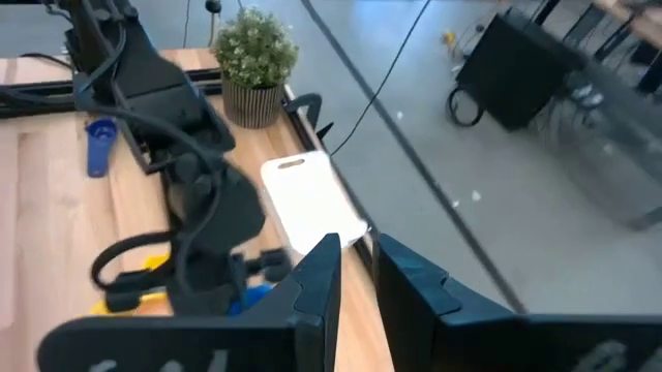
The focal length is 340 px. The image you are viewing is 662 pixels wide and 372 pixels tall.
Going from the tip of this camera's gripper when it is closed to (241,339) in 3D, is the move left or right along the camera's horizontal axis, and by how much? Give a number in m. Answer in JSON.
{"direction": "left", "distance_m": 0.020}

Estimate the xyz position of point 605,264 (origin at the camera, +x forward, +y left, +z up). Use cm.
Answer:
(193.7, -161.3, -43.7)

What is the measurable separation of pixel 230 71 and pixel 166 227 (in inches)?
12.30

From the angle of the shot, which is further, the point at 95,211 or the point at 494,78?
the point at 494,78

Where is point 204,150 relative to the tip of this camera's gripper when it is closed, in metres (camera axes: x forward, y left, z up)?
(0.149, 0.106, 0.048)

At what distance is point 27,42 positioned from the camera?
1896 millimetres

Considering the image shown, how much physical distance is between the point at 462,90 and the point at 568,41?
0.721 m

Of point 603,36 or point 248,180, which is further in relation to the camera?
point 603,36

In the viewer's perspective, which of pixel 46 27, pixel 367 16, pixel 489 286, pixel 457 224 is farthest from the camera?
pixel 367 16

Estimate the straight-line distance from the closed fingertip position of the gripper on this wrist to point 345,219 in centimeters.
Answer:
51.5

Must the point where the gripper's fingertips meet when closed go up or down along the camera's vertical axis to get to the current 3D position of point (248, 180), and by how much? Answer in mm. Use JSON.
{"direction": "up", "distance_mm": 25}

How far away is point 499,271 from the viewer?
1.741 metres

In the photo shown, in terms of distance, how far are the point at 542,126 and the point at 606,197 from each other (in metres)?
0.674

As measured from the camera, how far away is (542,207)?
6.839 ft

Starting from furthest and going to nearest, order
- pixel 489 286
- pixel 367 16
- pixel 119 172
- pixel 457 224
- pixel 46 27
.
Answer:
pixel 367 16
pixel 46 27
pixel 457 224
pixel 489 286
pixel 119 172

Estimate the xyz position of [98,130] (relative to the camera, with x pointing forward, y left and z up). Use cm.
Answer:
(65.1, 44.8, 11.4)

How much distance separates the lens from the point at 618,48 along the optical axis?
2.471 m

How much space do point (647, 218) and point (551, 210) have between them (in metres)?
0.671

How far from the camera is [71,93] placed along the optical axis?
0.697 meters

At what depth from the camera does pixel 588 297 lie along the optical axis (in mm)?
1777

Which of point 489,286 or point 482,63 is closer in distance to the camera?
point 489,286

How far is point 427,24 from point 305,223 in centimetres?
319.3

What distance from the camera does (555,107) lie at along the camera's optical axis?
266.1 cm

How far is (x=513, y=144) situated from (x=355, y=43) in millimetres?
1424

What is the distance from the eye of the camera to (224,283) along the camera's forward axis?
28.9cm

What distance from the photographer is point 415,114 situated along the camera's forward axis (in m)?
2.337

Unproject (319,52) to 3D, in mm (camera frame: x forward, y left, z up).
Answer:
(2519, 71, 1029)
